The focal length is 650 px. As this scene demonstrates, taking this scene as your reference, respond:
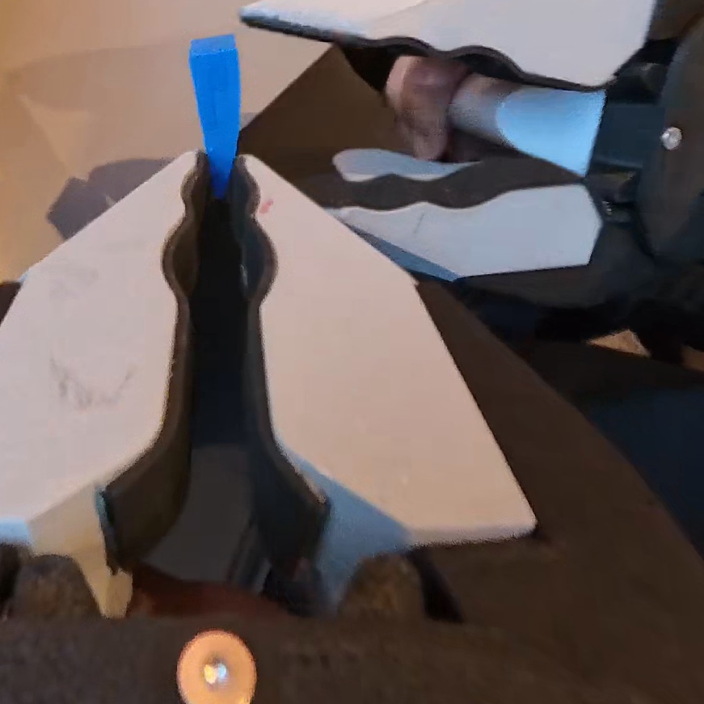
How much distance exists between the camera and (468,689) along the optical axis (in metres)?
0.058

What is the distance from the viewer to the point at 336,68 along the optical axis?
0.854 ft

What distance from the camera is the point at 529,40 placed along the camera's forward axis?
151 millimetres

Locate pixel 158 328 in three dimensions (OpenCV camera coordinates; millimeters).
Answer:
(-27, -4, 85)

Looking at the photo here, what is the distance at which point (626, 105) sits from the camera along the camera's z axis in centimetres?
18.2

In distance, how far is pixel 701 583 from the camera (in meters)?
0.073

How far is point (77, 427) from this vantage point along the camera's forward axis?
72mm

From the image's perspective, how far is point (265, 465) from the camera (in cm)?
7.6

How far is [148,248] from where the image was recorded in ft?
0.315

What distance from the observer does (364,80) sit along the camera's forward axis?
272 mm

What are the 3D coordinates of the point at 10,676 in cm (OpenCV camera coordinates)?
(-2.7, 2.4, 5.1)
